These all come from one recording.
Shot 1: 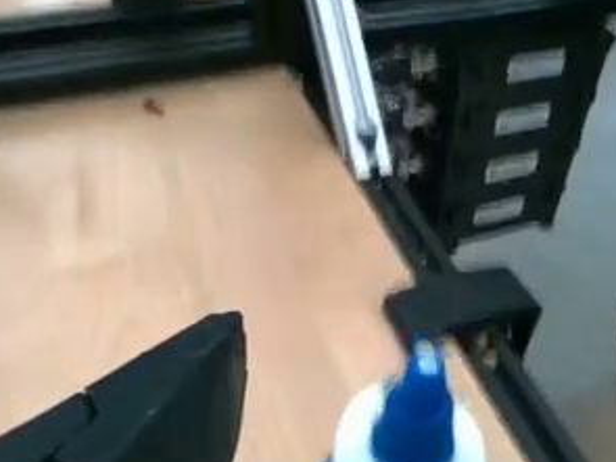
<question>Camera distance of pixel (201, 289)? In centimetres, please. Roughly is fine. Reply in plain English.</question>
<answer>27 centimeters or so.</answer>
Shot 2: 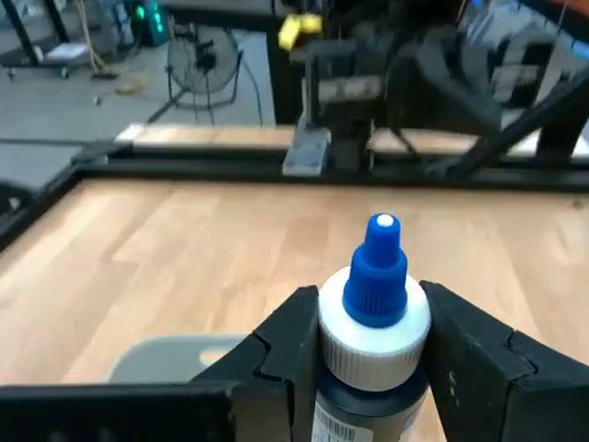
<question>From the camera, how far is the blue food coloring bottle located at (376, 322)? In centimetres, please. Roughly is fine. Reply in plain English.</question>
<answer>8 centimeters or so.</answer>
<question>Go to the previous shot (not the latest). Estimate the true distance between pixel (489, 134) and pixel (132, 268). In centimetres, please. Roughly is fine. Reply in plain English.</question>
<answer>Roughly 29 centimeters.</answer>
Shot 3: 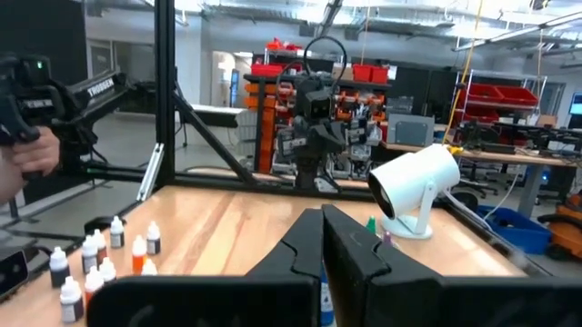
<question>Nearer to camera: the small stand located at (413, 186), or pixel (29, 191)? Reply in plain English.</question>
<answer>The small stand located at (413, 186) is closer.</answer>
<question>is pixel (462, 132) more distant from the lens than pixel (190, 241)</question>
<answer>Yes</answer>
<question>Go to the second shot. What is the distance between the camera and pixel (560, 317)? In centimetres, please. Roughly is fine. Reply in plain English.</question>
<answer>32 centimeters from the camera.</answer>
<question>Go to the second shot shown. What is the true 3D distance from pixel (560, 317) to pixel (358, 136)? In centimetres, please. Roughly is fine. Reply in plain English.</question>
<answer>I'd say 28 centimeters.</answer>
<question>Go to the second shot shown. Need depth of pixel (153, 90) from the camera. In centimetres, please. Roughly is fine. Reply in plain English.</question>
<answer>The camera is 348 centimeters from pixel (153, 90).</answer>
